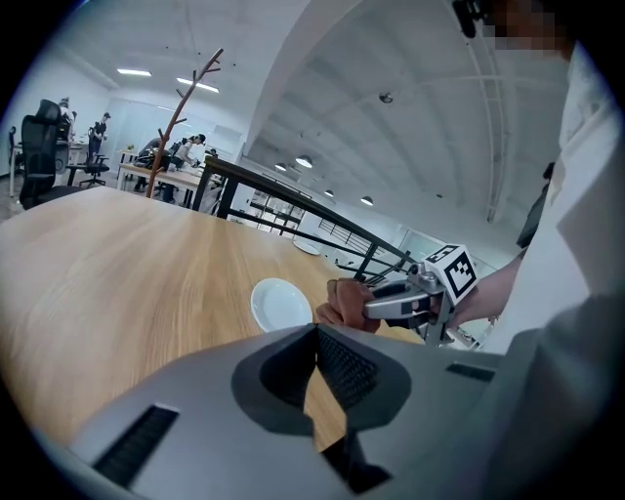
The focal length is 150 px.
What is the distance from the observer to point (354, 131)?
312.0 cm

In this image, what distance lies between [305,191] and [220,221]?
6611 millimetres

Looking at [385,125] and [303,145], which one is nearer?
[385,125]

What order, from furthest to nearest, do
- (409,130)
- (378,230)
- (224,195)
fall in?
(378,230) > (409,130) > (224,195)

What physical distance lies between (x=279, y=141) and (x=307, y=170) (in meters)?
1.74

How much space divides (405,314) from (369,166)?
5.29 meters

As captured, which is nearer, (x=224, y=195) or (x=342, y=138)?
(x=224, y=195)

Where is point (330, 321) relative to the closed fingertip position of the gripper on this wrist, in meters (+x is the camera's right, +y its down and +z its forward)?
(0.016, 0.046, 0.082)

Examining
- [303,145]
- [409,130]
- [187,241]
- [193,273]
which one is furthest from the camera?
[303,145]

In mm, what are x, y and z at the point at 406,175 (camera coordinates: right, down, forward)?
(2912, -2349, 3856)

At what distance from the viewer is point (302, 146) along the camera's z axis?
4373mm

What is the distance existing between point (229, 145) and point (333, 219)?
16.671 feet

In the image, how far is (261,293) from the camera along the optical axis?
0.942 ft

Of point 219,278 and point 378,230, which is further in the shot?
point 378,230

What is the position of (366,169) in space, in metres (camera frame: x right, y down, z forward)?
(1.820, -2.769, 4.495)

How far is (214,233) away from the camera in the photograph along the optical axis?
45.0cm

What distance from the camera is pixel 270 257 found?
493 millimetres

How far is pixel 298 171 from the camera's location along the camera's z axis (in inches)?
229.84

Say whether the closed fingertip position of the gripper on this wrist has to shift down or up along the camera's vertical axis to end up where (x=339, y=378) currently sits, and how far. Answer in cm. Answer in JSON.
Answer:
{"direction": "down", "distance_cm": 2.4}

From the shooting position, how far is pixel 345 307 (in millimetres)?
183

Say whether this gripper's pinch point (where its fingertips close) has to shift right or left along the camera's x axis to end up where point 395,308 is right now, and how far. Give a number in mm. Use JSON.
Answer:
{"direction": "right", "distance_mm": 112}

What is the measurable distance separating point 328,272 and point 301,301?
305mm

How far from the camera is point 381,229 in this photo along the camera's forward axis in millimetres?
6204

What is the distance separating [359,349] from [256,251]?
0.47 meters

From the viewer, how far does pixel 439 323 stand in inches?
6.57

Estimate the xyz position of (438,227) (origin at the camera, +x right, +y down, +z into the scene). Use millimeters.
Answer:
(4815, -901, 4615)

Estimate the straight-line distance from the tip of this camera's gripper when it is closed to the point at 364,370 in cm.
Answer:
5.6
